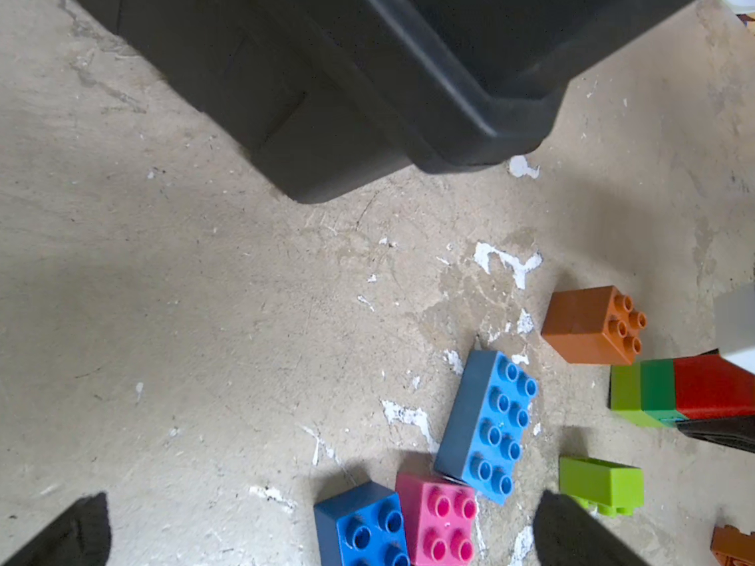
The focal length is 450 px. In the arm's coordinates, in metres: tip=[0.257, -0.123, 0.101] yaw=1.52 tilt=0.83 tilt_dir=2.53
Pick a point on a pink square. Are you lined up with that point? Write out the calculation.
Pink square: at (436, 505)
Where the gripper would land if it went straight down: (209, 454)
Gap right in the image: about 0.093 m
Gap up in the image: about -0.023 m
Image right, in the arm's axes = (cos(yaw), sin(yaw)) = (cos(1.52), sin(1.52)) = (0.051, 0.999)
Image up, in the arm's axes = (-sin(yaw), cos(yaw)) = (-0.999, 0.051)
Move = gap right * image right + gap up * image up = 0.093 * (0.051, 0.999) + (-0.023) * (-0.999, 0.051) = (0.028, 0.092) m
Target = tip + move = (0.257, -0.123) + (0.028, 0.092) = (0.285, -0.031) m
Length of the move = sqrt(0.028^2 + 0.092^2) = 0.096 m
Lined up (within 0.02 m)? 0.096 >= 0.02, so no
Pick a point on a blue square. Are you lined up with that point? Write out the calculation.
Blue square: at (356, 519)
Where the gripper would land if it went straight down: (209, 454)
Gap right in the image: about 0.056 m
Gap up in the image: about -0.024 m
Image right, in the arm's axes = (cos(yaw), sin(yaw)) = (cos(1.52), sin(1.52)) = (0.051, 0.999)
Image up, in the arm's axes = (-sin(yaw), cos(yaw)) = (-0.999, 0.051)
Move = gap right * image right + gap up * image up = 0.056 * (0.051, 0.999) + (-0.024) * (-0.999, 0.051) = (0.027, 0.055) m
Target = tip + move = (0.257, -0.123) + (0.027, 0.055) = (0.284, -0.068) m
Length of the move = sqrt(0.027^2 + 0.055^2) = 0.061 m
Lined up (within 0.02 m)? 0.061 >= 0.02, so no
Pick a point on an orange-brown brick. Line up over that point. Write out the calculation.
Orange-brown brick: at (592, 324)
Where the gripper would land if it went straight down: (209, 454)
Gap right in the image: about 0.209 m
Gap up in the image: about 0.054 m
Image right, in the arm's axes = (cos(yaw), sin(yaw)) = (cos(1.52), sin(1.52)) = (0.051, 0.999)
Image up, in the arm's axes = (-sin(yaw), cos(yaw)) = (-0.999, 0.051)
Move = gap right * image right + gap up * image up = 0.209 * (0.051, 0.999) + 0.054 * (-0.999, 0.051) = (-0.043, 0.212) m
Target = tip + move = (0.257, -0.123) + (-0.043, 0.212) = (0.214, 0.089) m
Length of the move = sqrt((-0.043)^2 + 0.212^2) = 0.216 m
Lined up already (within 0.02 m)? 0.216 >= 0.02, so no
